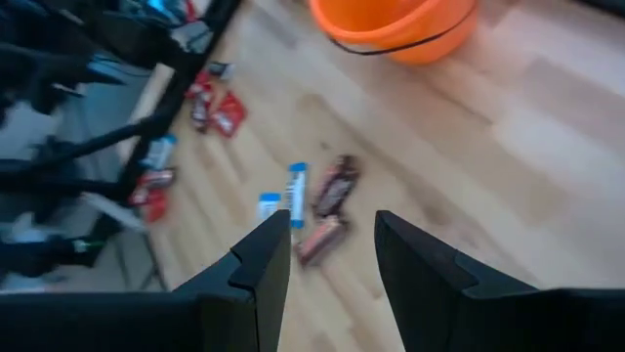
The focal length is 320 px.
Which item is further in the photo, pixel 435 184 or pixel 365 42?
pixel 435 184

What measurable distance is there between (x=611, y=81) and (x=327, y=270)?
0.351 meters

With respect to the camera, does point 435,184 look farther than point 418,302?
Yes

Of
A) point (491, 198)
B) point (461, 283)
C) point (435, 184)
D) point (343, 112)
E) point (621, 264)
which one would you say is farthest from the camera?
point (343, 112)

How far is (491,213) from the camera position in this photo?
31.6cm

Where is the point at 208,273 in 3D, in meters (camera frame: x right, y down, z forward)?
(-0.021, 0.020, 0.064)

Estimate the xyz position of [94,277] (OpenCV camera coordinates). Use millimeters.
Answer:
(-1989, 950, 2885)

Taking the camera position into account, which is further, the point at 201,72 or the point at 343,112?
the point at 201,72

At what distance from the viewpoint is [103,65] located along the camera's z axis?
0.464m

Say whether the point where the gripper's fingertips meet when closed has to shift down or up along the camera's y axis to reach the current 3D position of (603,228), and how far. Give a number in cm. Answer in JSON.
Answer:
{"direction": "down", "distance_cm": 2.7}

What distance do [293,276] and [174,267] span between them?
0.314 m

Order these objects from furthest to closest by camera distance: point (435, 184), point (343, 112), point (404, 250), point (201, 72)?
point (201, 72) → point (343, 112) → point (435, 184) → point (404, 250)

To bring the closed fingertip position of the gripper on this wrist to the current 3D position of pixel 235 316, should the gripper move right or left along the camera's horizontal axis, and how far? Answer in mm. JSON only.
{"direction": "left", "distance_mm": 21}

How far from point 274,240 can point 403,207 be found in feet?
1.034

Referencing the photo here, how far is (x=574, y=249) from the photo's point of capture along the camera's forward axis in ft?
0.896

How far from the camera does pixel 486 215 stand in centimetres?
31.8

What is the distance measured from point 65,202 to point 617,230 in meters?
2.754

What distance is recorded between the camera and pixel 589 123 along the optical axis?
279 millimetres

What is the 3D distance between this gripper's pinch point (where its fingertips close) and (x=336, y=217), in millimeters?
300

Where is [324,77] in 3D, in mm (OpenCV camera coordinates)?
(21, -142, 470)

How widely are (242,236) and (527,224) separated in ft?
1.309

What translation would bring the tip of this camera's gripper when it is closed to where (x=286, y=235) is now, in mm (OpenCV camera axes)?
(-17, -2, -21)

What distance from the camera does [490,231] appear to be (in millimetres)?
314

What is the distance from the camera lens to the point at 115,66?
486mm

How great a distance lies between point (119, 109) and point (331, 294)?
105.68 inches

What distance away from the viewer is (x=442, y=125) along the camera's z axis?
1.171 feet

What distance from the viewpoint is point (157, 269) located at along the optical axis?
2.217ft
